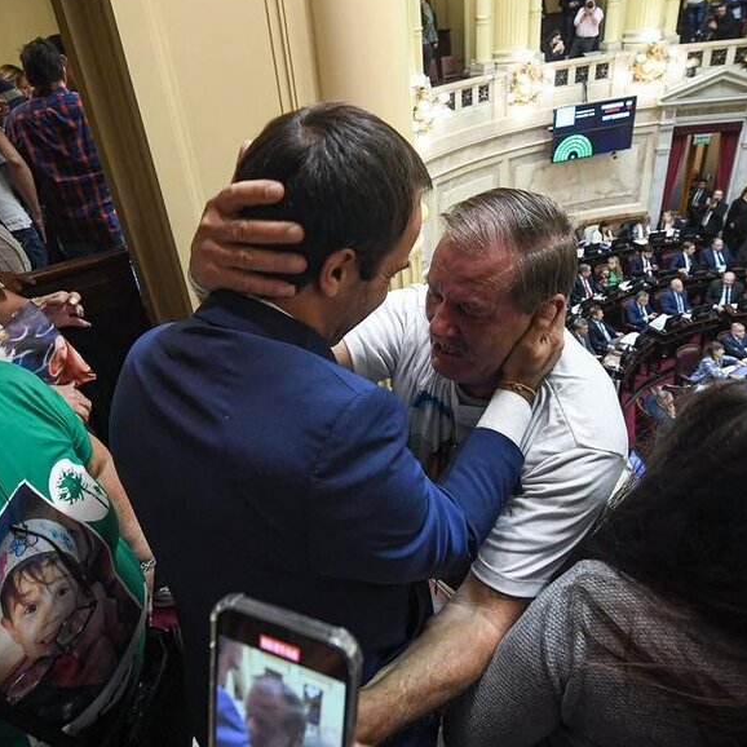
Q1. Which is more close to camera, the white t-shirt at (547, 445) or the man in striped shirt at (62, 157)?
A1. white t-shirt

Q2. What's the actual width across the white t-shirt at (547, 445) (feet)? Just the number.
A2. 1.5

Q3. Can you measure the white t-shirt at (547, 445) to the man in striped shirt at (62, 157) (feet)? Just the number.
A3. 6.1

